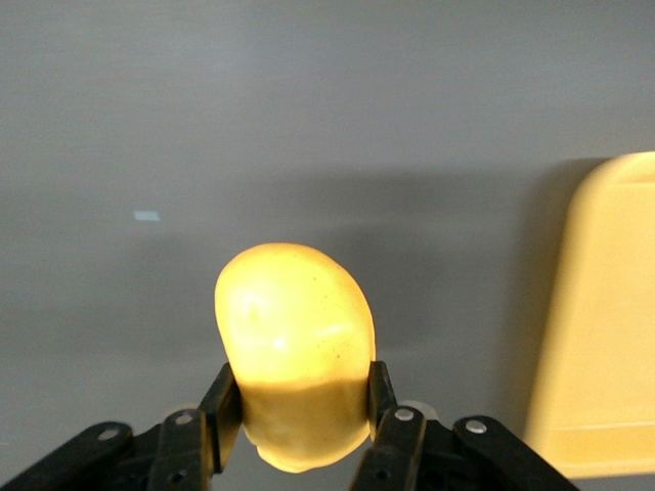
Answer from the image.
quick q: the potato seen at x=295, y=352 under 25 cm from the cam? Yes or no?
Yes
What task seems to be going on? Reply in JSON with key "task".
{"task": "gripping a yellow, rounded object"}
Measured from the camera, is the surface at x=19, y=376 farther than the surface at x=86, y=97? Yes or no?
Yes
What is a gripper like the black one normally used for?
It is used to grasp and move objects.
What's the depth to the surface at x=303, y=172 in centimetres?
23.9
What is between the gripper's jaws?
a yellow, rounded object
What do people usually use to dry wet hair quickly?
a hair dryer
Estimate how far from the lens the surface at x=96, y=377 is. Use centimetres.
26.6
